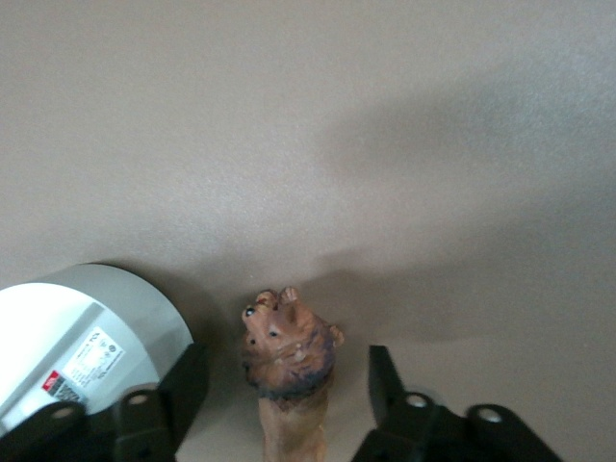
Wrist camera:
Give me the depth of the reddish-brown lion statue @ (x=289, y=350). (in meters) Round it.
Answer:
0.12 meters
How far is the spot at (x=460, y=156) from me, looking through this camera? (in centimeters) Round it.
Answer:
17 centimeters
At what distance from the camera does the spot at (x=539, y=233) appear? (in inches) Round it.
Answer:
7 inches
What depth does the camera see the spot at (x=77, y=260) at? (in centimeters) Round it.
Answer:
21 centimeters
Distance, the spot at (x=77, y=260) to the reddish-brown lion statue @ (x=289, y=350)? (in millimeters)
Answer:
154 millimeters
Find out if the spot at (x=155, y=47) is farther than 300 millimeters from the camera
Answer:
No
